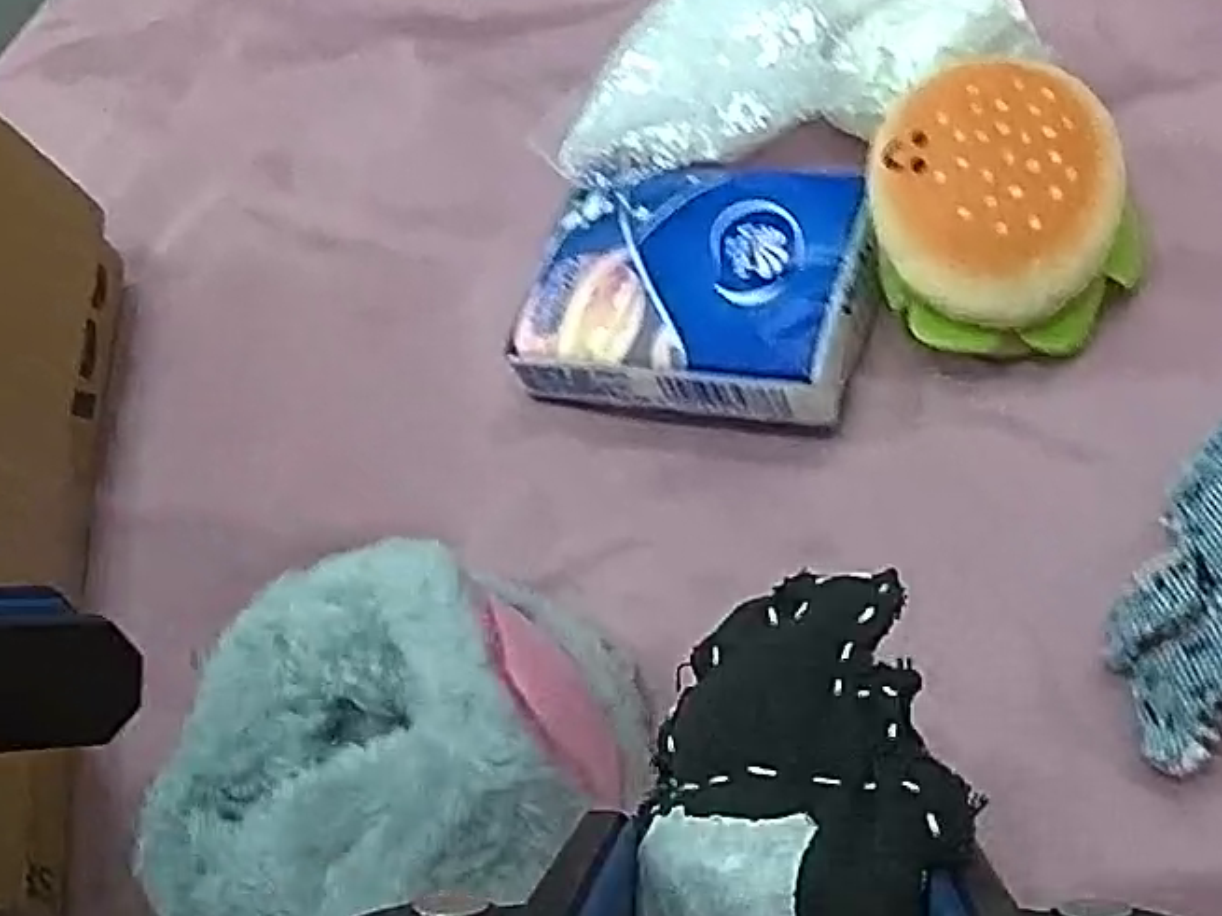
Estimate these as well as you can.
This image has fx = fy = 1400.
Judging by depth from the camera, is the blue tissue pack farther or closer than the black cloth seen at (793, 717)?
farther
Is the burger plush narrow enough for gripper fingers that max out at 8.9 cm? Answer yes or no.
yes
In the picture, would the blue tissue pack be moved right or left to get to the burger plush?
right
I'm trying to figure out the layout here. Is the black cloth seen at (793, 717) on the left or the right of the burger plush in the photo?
left
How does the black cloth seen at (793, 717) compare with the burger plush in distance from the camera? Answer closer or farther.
closer
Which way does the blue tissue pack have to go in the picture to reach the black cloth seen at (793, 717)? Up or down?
down
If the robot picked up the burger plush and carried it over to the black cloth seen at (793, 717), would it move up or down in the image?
down
